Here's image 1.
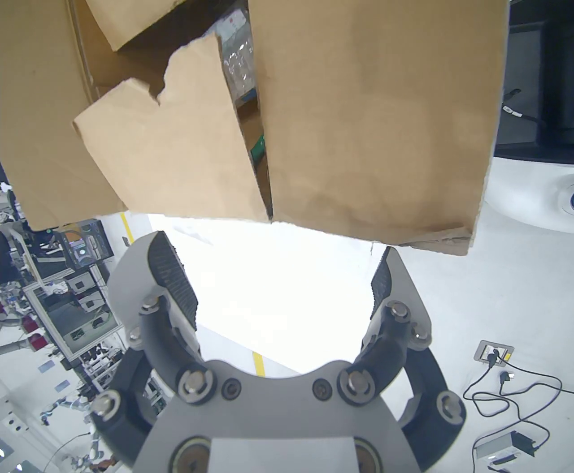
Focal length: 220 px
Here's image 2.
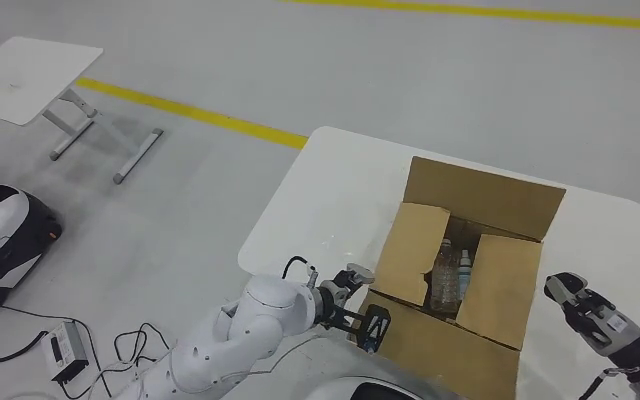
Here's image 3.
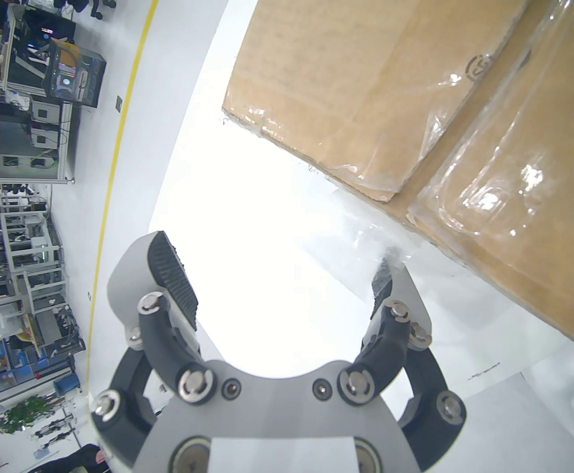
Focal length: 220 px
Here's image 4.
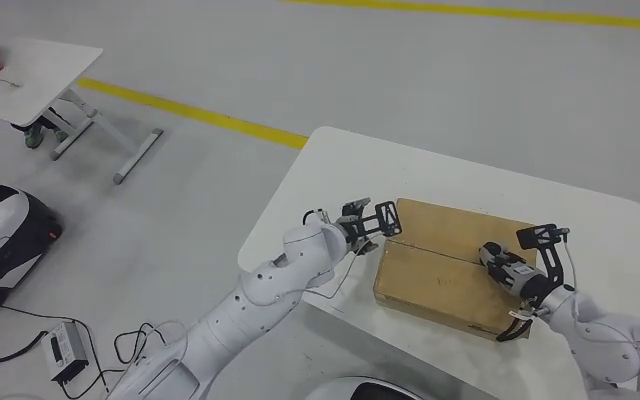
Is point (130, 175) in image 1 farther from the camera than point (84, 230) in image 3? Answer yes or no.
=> No.
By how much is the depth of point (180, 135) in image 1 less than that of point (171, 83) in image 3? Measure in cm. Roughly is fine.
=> 119 centimeters.
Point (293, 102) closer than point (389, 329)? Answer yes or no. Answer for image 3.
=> No.
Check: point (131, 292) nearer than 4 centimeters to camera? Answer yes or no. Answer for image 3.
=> No.
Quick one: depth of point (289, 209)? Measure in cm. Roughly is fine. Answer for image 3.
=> 31 centimeters.
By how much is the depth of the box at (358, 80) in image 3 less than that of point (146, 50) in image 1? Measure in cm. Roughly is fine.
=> 19 centimeters.
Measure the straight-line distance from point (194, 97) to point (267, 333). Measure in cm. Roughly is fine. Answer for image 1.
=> 49 centimeters.
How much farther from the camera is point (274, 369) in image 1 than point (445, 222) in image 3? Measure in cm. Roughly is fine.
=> 157 centimeters.
